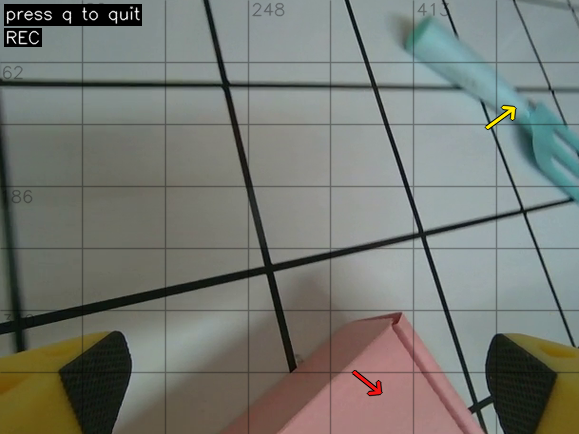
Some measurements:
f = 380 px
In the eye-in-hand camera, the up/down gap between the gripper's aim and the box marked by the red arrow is 2.1 in down.
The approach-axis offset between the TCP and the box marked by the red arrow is 1.1 in.
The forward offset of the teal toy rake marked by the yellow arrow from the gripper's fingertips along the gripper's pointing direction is 8.5 in.
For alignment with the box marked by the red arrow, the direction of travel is right.
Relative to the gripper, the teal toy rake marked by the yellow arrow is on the right.
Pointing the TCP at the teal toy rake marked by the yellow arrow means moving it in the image up.
